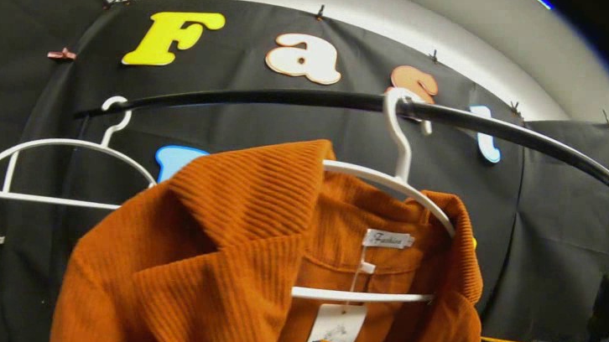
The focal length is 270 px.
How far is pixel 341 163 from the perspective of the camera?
6.57 inches

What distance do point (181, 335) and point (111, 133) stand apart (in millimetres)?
380

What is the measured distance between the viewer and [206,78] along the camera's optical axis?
726 mm

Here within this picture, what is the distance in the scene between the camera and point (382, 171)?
2.454ft

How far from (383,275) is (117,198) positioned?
2.201 ft

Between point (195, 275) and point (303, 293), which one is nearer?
point (195, 275)

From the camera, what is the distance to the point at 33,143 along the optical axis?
19.6 centimetres

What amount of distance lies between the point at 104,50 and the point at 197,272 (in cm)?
106.0

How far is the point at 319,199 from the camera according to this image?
0.17 meters

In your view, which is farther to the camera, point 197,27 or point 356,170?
point 197,27

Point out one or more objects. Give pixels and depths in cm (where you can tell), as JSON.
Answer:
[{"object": "empty white hanger", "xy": [49, 168]}, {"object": "orange ribbed jacket", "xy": [216, 285], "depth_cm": 9.2}, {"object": "black rail", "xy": [258, 97], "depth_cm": 25.4}]

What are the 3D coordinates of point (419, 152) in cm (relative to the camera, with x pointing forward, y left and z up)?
(77.3, -35.0, 7.8)

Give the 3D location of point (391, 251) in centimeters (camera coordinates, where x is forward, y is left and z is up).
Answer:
(20.3, -7.3, -7.0)

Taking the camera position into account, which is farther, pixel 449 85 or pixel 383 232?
pixel 449 85

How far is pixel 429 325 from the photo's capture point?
186 mm

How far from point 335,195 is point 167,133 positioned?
0.62m

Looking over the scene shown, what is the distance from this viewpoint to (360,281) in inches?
7.41

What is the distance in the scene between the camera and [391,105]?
7.86 inches
